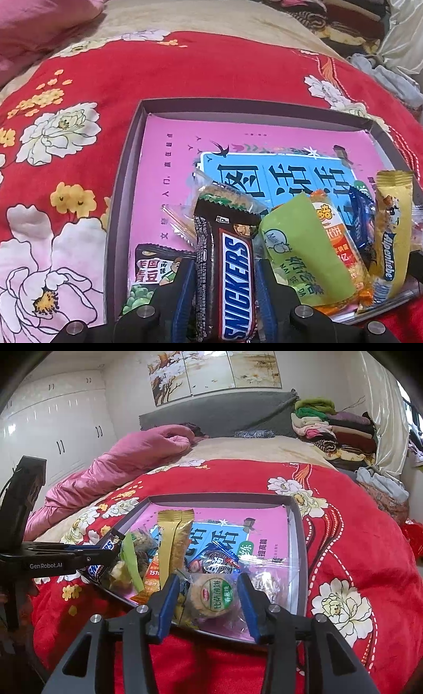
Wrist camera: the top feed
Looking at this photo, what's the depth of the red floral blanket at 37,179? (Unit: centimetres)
about 17.4 cm
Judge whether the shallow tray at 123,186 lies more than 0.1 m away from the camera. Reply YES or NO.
YES
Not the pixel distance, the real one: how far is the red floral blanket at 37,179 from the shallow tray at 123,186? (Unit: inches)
about 3.5 in
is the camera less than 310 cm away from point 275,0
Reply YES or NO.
YES
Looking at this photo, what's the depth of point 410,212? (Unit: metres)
about 0.114 m
